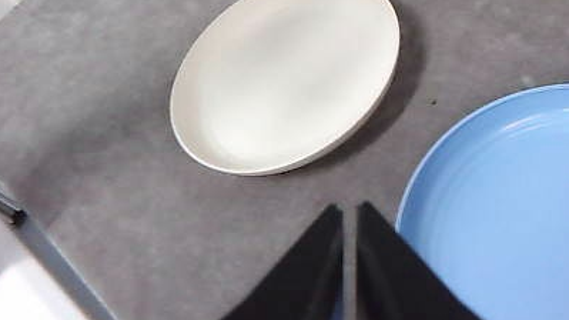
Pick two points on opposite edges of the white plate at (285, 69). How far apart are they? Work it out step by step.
True size ≈ 19.6 cm
Edge pixels: (180, 146), (391, 5)
Size in pixels = √((391 − 180)² + (146 − 5)²) = 254 px
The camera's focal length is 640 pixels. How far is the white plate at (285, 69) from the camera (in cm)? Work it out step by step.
Distance from the camera = focal length × true size / size in pixels = 640 × 19.6 / 254 = 49.4 cm
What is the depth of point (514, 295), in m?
0.36
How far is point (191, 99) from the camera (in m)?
0.53
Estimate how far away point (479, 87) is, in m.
0.46
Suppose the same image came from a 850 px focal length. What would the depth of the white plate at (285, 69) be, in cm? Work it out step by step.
Distance from the camera = focal length × true size / size in pixels = 850 × 19.6 / 254 = 65.6 cm
